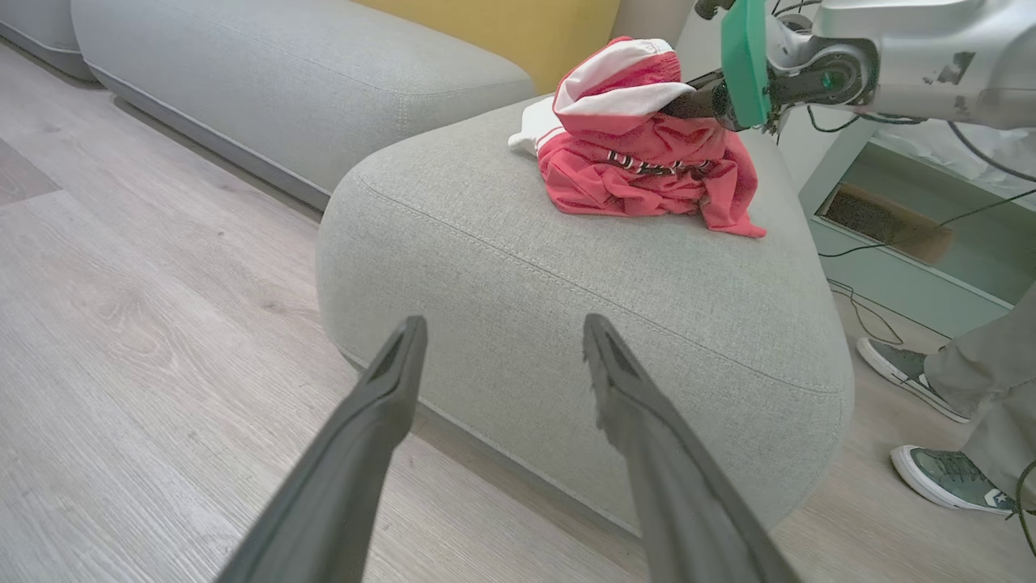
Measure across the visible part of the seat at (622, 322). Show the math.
Real span ≈ 54.7 cm
Edge pixels: (316, 278), (848, 355)
Apparent span = √((848 - 316)² + (355 - 278)²) = 538 px
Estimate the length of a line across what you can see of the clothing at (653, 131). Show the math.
Real span ≈ 15.3 cm
Edge pixels: (642, 216), (665, 41)
Apparent span = √((665 - 642)² + (216 - 41)²) = 177 px
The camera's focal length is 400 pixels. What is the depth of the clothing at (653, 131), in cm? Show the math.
Distance from the camera = focal length × real span / apparent span = 400 × 15.3 / 177 = 34.6 cm
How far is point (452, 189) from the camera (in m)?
0.40
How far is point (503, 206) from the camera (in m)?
0.38
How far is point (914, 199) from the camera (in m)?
1.15
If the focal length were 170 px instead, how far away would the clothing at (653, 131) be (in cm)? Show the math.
Distance from the camera = focal length × real span / apparent span = 170 × 15.3 / 177 = 14.7 cm
